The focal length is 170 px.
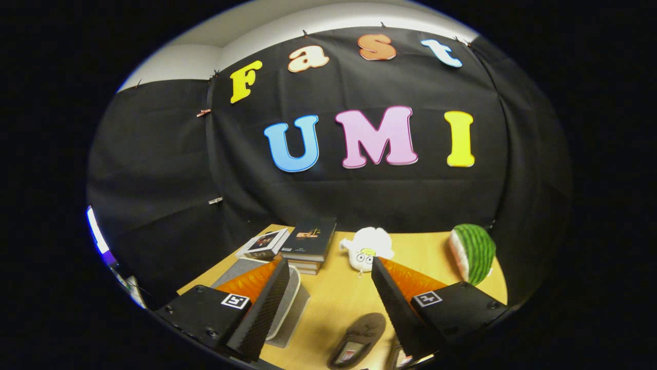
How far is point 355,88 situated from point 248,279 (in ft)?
2.867

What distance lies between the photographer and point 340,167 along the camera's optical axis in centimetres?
81.9

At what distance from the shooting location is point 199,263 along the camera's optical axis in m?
0.768

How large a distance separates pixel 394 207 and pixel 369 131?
443mm

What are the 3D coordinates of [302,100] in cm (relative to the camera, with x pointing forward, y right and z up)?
(76.1, -16.2, 55.3)

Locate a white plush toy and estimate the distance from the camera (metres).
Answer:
[367, 249], 0.514 metres

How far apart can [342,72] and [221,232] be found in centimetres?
140.4

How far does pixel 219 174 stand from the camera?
1.065 meters

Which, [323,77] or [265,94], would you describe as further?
[265,94]

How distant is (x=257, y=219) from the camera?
1064mm

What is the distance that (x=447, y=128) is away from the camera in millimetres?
602

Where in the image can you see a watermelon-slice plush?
(475, 252)

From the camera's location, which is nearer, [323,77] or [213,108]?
[323,77]

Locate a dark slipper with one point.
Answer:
[359,340]

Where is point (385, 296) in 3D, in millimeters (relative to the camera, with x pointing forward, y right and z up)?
(98, 39, -90)

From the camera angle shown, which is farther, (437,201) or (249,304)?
(437,201)

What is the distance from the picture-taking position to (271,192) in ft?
3.184

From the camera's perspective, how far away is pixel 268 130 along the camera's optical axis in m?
0.872

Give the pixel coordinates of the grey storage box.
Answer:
(293,303)

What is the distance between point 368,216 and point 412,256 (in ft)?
1.168

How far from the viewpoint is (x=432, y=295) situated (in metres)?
0.065

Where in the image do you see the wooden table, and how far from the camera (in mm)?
(339, 293), 440 mm
